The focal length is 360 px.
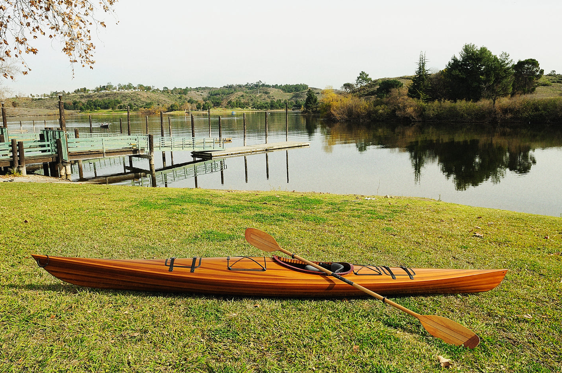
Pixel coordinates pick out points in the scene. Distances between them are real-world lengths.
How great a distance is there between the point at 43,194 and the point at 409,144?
31.3 metres

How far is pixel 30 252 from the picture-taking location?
17.2 feet

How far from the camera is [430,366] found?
10.3 ft

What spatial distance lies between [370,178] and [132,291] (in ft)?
56.8

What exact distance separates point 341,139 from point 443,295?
38.6 meters

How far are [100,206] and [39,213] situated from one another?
1321 mm

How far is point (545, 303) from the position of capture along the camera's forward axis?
4.18 m

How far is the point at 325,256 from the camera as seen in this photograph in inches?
221

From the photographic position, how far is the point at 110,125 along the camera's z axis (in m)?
64.2

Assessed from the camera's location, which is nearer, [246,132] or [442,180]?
[442,180]

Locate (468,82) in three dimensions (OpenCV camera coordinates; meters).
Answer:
(31.29, -17.43, 59.50)

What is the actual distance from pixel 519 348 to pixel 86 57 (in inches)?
334

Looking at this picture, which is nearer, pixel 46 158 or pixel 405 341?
pixel 405 341

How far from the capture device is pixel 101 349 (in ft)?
10.5

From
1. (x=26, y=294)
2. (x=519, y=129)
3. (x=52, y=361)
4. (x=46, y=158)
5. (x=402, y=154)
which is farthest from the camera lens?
(x=519, y=129)

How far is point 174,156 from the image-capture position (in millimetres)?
32963

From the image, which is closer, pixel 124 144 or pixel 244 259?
pixel 244 259

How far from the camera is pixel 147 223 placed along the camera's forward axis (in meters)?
7.26

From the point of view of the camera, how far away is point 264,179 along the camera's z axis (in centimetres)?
2156

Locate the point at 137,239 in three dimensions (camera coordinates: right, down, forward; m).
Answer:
(-2.47, 0.92, 6.15)

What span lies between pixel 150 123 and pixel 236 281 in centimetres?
7445

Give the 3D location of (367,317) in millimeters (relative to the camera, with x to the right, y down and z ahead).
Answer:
(930, 1405, 3831)

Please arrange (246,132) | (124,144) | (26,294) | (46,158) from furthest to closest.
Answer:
(246,132) → (124,144) → (46,158) → (26,294)
